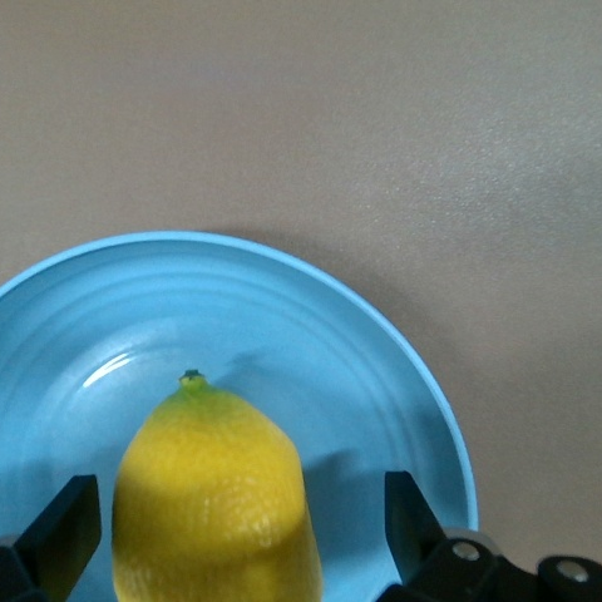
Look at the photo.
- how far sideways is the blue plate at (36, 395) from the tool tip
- 3.0in to the left
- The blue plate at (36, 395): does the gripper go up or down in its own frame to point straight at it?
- up
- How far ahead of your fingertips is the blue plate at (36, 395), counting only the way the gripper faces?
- 0.7in
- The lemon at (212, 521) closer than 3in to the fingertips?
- yes
